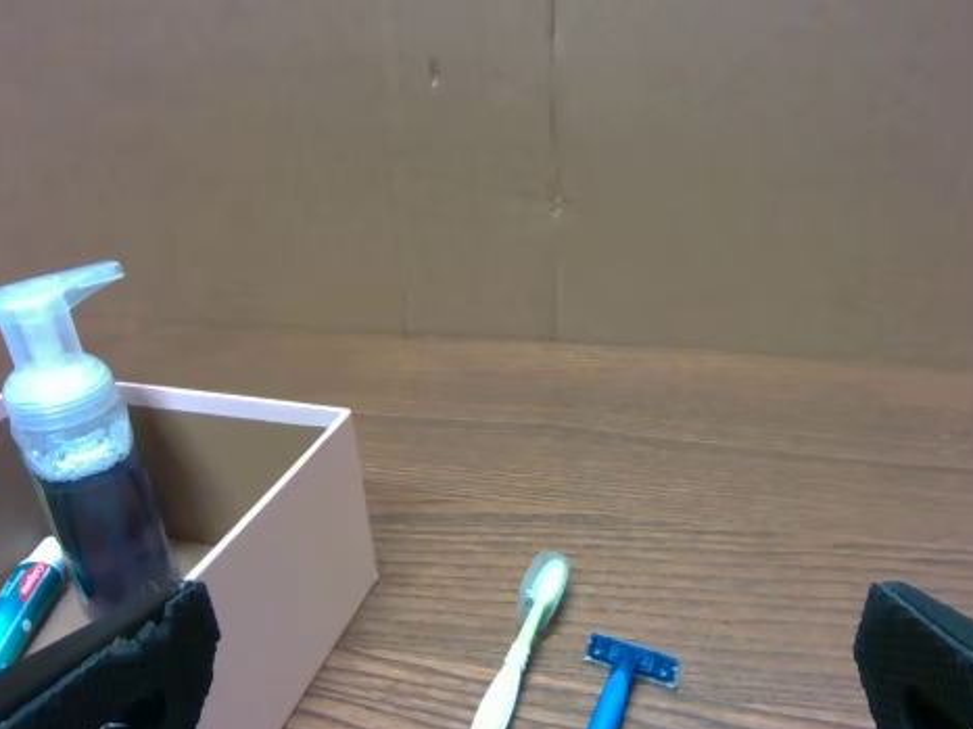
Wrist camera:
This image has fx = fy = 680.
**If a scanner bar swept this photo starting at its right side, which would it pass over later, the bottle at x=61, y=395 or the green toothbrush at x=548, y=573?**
the bottle

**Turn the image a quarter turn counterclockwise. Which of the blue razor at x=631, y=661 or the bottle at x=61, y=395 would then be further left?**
the bottle

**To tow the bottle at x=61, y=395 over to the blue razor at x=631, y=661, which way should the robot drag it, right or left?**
right

